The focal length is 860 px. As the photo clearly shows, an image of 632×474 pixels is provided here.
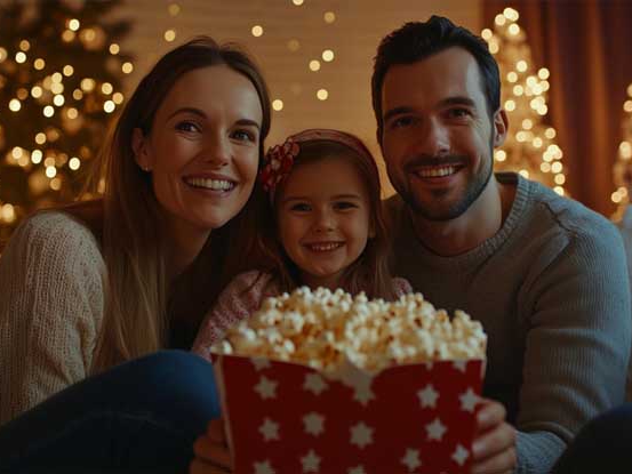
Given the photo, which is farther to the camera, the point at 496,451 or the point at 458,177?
the point at 458,177

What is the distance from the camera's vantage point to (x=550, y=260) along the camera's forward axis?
2019 mm

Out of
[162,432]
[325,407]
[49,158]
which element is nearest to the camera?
[325,407]

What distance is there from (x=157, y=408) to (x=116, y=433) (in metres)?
0.09

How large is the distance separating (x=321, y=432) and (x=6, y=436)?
0.74m

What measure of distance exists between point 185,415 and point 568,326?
88 cm

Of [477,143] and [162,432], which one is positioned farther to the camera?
[477,143]

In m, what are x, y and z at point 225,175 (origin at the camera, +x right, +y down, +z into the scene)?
(-0.22, -0.15, 2.13)

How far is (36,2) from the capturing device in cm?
548

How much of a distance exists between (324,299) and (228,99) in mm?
999

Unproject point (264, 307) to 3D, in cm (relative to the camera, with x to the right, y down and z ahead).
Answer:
(-8, 10, 128)

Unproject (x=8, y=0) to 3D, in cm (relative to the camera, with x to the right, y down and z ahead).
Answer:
(-214, -165, 599)

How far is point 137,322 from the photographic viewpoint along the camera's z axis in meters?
2.07

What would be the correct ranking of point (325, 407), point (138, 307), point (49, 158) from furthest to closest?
point (49, 158)
point (138, 307)
point (325, 407)

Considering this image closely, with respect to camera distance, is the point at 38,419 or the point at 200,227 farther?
the point at 200,227

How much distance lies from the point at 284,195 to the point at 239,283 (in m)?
0.26

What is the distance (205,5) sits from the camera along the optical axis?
20.9 feet

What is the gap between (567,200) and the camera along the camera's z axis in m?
2.22

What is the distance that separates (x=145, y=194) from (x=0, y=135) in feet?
11.0

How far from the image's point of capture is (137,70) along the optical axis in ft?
20.2

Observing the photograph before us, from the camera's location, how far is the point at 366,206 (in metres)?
2.26

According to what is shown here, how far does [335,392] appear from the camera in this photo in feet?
3.68

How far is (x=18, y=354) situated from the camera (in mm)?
1867
